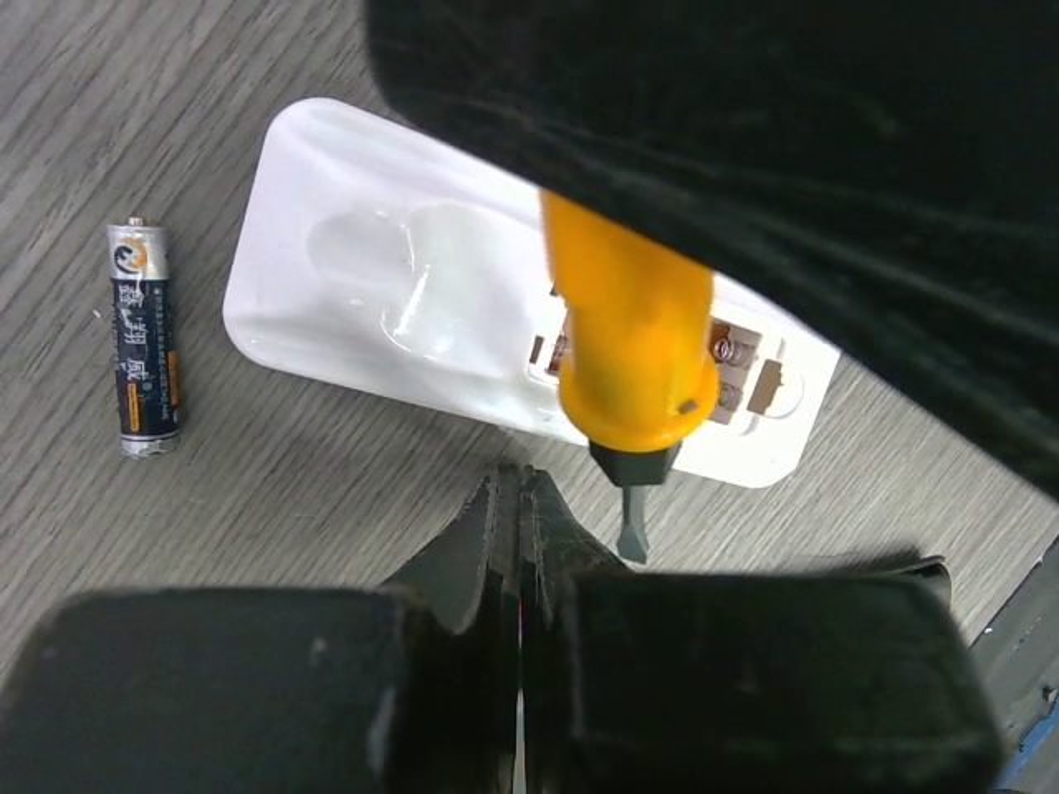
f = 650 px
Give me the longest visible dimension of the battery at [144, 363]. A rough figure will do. about 4 centimetres
